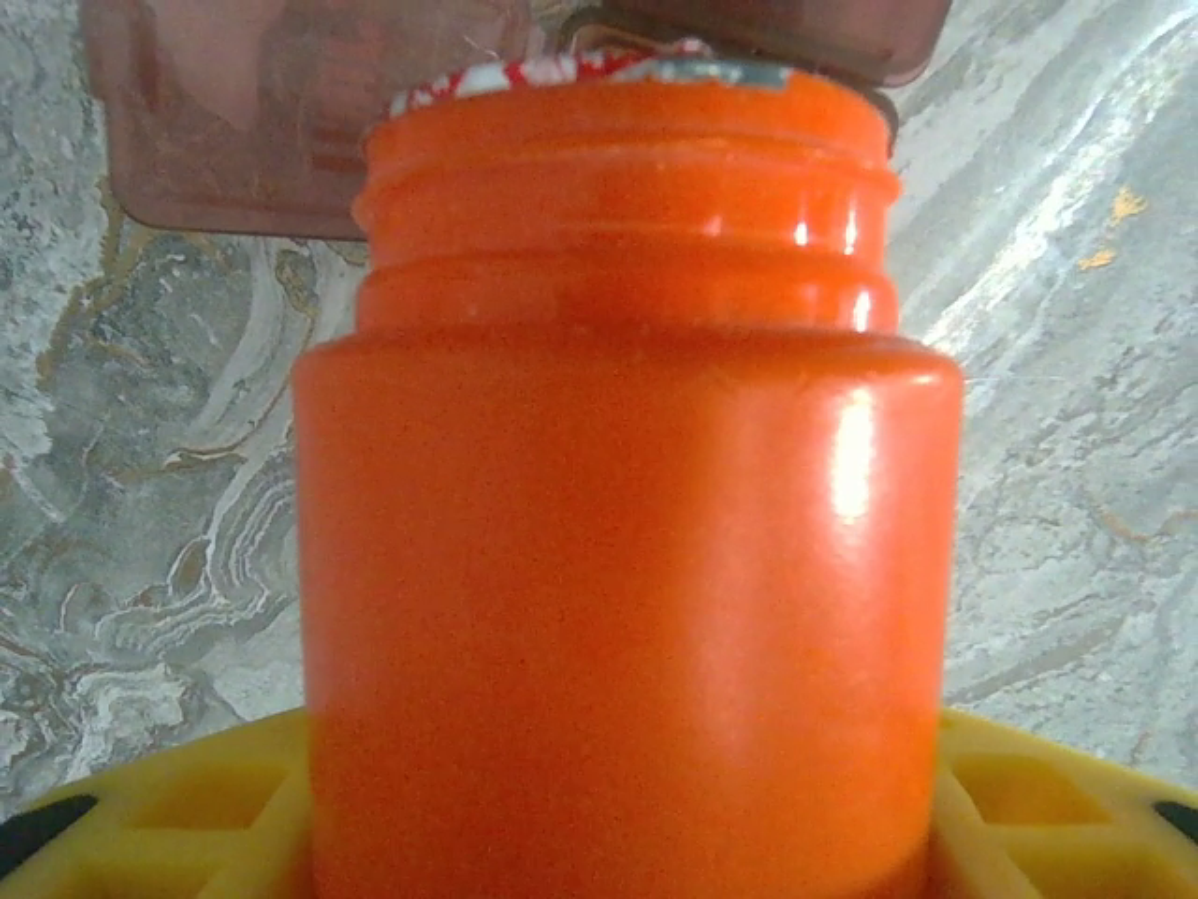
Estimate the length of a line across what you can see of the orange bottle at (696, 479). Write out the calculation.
Physical size ~ 5.4 cm
Edges: (300, 479), (953, 479)
Apparent size = 953 - 300 = 653 px
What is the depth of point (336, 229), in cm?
11.0
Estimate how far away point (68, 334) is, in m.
0.120
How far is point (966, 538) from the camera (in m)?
0.128
